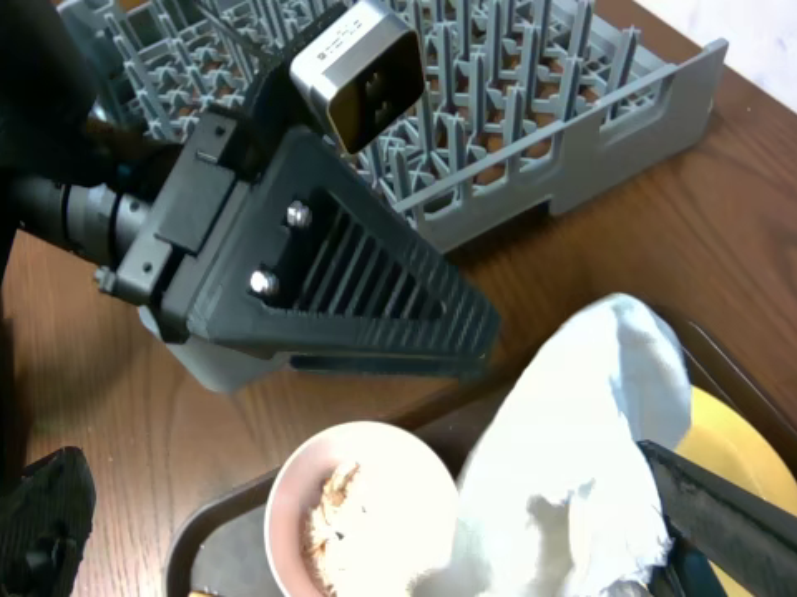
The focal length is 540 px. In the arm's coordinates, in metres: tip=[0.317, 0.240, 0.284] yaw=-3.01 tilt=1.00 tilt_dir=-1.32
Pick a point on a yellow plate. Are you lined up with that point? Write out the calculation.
Yellow plate: at (723, 445)
Going straight down, the gripper lands at: (437, 593)
Gap right in the picture ≈ 0.185 m
Gap up in the picture ≈ 0.078 m
Picture right, in the arm's axes = (cos(yaw), sin(yaw)) = (cos(-3.01), sin(-3.01)) = (-0.991, -0.131)
Picture up, in the arm's axes = (-sin(yaw), cos(yaw)) = (0.131, -0.991)
Move = gap right × picture right + gap up × picture up = 0.185 × (-0.991, -0.131) + 0.078 × (0.131, -0.991) = (-0.173, -0.102) m
Target = tip + move = (0.317, 0.240) + (-0.173, -0.102) = (0.144, 0.138) m
Length of the move = √((-0.173)² + (-0.102)²) = 0.201 m
Lined up (within 0.02 m)? 0.201 ≥ 0.02, so no
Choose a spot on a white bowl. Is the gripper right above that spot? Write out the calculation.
White bowl: at (376, 445)
Going straight down, the gripper lands at: (437, 593)
Gap right in the picture ≈ -0.031 m
Gap up in the picture ≈ 0.084 m
Picture right, in the arm's axes = (cos(yaw), sin(yaw)) = (cos(-3.01), sin(-3.01)) = (-0.991, -0.131)
Picture up, in the arm's axes = (-sin(yaw), cos(yaw)) = (0.131, -0.991)
Move = gap right × picture right + gap up × picture up = -0.031 × (-0.991, -0.131) + 0.084 × (0.131, -0.991) = (0.042, -0.079) m
Target = tip + move = (0.317, 0.240) + (0.042, -0.079) = (0.359, 0.161) m
Length of the move = √(0.042² + (-0.079)²) = 0.089 m
Lined up (within 0.02 m)? 0.089 ≥ 0.02, so no
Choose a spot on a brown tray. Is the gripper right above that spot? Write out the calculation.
Brown tray: at (216, 563)
Going straight down, the gripper lands at: (437, 593)
Gap right in the picture ≈ -0.148 m
Gap up in the picture ≈ 0.019 m
Picture right, in the arm's axes = (cos(yaw), sin(yaw)) = (cos(-3.01), sin(-3.01)) = (-0.991, -0.131)
Picture up, in the arm's axes = (-sin(yaw), cos(yaw)) = (0.131, -0.991)
Move = gap right × picture right + gap up × picture up = -0.148 × (-0.991, -0.131) + 0.019 × (0.131, -0.991) = (0.149, 0.001) m
Target = tip + move = (0.317, 0.240) + (0.149, 0.001) = (0.466, 0.241) m
Length of the move = √(0.149² + 0.001²) = 0.149 m
Lined up (within 0.02 m)? 0.149 ≥ 0.02, so no
